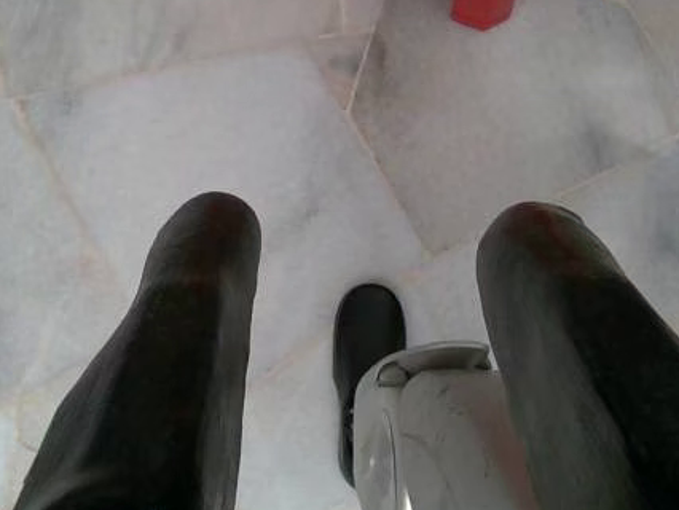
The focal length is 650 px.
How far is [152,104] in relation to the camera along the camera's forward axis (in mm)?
659

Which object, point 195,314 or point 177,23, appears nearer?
point 195,314

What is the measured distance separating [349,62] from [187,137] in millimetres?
185

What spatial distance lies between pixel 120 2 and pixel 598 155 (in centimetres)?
52.4

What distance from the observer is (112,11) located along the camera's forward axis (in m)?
0.661

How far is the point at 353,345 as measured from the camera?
615 mm

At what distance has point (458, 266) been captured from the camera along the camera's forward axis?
2.171 ft

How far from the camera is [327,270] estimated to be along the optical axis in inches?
25.97

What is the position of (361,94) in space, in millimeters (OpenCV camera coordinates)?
(22, -165, 662)

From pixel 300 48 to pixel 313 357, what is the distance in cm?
31.7

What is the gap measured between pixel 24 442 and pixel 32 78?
373 mm

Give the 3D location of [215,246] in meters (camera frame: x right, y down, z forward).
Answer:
(-0.017, -0.001, 0.087)

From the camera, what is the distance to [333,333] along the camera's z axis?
0.649 metres

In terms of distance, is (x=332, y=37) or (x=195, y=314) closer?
(x=195, y=314)

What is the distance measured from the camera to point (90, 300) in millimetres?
658

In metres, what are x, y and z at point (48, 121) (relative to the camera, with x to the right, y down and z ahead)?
(-0.303, -0.138, 0.659)

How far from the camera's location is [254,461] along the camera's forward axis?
2.154 feet

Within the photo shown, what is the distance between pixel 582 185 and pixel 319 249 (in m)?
0.278

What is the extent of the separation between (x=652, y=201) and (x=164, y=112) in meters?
0.511

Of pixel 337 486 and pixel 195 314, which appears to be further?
pixel 337 486

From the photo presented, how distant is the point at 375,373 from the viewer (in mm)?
369
